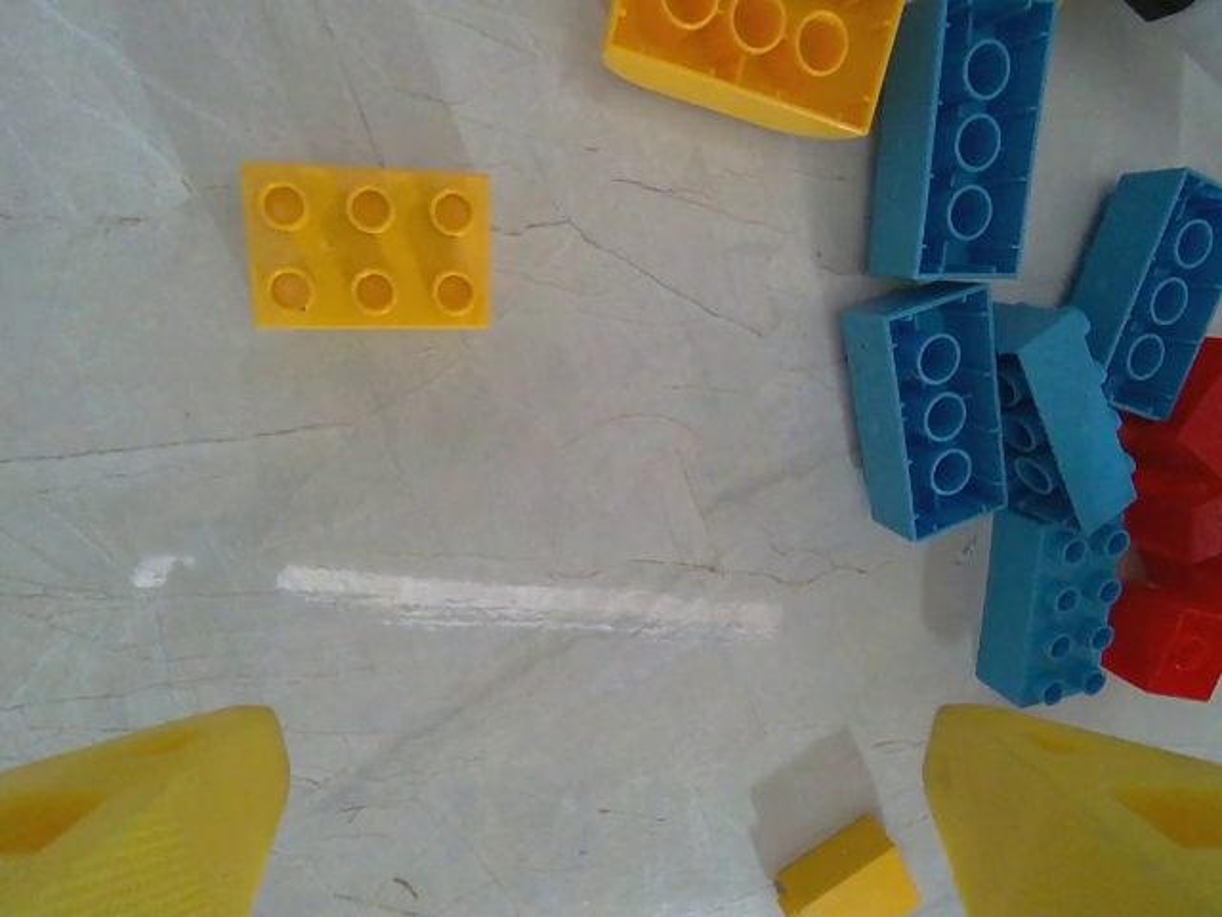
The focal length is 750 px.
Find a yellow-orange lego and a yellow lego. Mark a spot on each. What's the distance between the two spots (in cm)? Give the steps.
Yellow-orange lego: pixel (783, 65), depth ≈ 16.4 cm
Yellow lego: pixel (354, 247), depth ≈ 14.9 cm
Difference in the image plane ≈ 10.0 cm
Depth difference = 16.4 - 14.9 = 1.5 cm
Total distance = √(difference in the image plane² + depth difference²) = √(10.0² + 1.5²) = 10.1 cm
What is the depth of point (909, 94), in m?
0.178
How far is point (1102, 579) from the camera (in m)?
0.226
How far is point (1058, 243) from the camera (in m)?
0.218
